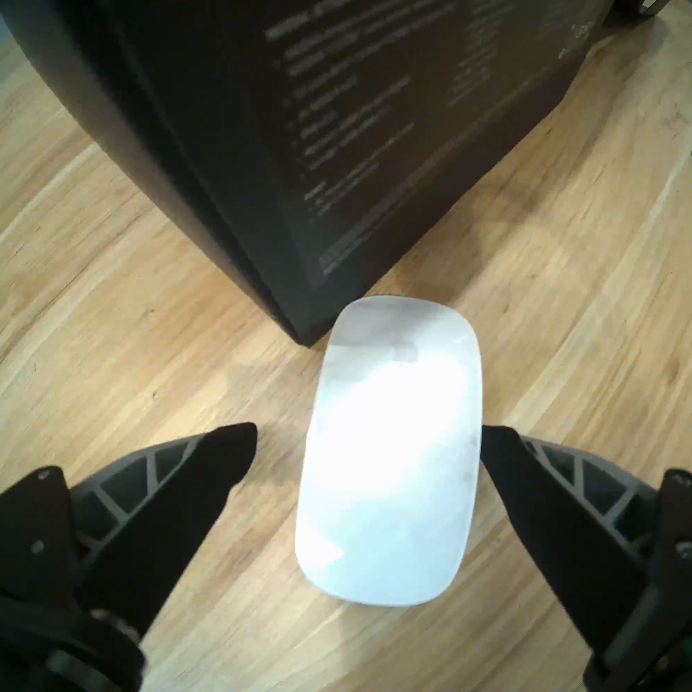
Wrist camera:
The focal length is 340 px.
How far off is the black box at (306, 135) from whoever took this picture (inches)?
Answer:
I'd estimate 2.0 inches.
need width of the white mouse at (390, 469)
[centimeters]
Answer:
Best guess: 5.7 centimeters.
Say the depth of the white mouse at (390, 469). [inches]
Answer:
Close to 4.2 inches.
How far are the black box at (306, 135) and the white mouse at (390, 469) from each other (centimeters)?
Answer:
Around 9.5 centimeters.
